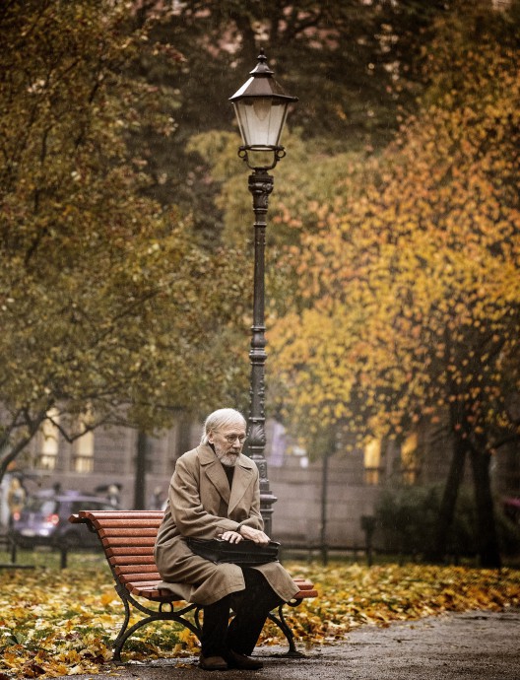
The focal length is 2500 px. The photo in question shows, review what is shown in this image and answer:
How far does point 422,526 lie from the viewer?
56.8 m

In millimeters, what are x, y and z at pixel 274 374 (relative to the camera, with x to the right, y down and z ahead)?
(275, 653, 48153)

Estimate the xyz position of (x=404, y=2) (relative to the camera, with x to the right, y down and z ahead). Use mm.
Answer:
(2934, -6860, 50937)

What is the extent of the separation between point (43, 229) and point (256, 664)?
59.0 feet

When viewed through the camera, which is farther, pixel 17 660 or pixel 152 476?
pixel 152 476

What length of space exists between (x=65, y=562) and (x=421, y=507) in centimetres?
2072

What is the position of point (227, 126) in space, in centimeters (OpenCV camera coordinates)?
(-72, -463, 5439)

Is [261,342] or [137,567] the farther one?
[261,342]

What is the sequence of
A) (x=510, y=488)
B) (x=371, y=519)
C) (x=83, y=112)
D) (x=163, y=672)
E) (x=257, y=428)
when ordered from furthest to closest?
(x=510, y=488)
(x=371, y=519)
(x=83, y=112)
(x=257, y=428)
(x=163, y=672)

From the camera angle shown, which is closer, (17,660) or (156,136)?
(17,660)

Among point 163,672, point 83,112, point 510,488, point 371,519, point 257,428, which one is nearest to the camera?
point 163,672

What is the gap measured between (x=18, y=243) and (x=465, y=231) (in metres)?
10.1

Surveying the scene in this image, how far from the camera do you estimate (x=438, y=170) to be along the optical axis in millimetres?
43422

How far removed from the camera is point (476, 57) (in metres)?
43.3

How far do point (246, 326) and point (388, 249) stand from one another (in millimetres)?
5719

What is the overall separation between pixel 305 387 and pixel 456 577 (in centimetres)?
1091

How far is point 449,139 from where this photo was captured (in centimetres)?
4306

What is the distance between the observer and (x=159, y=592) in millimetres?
15392

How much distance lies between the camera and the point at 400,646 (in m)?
18.5

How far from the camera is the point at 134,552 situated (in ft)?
55.2

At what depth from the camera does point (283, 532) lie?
74.0 m

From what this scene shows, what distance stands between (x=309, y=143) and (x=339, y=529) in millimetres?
24947

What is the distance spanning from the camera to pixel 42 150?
32.1 metres
